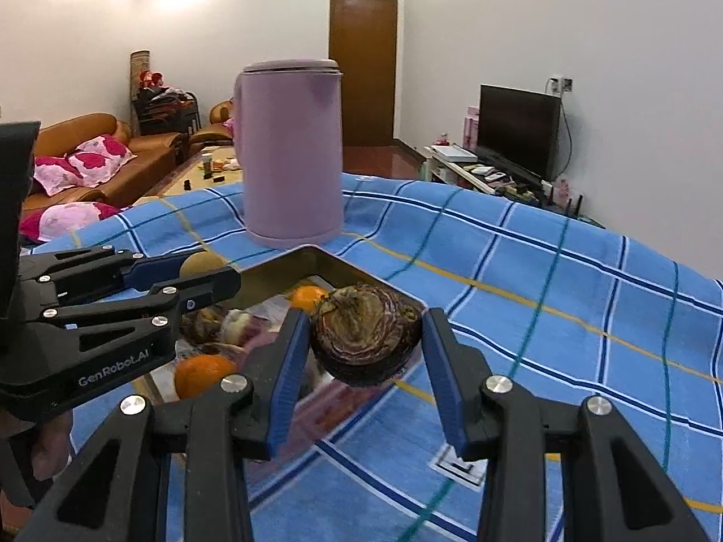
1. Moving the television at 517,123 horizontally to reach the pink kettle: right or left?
Left
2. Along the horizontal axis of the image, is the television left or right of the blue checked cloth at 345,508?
Right
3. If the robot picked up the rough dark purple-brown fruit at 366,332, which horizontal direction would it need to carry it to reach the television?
Right
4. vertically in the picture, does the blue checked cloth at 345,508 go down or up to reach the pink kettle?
Up
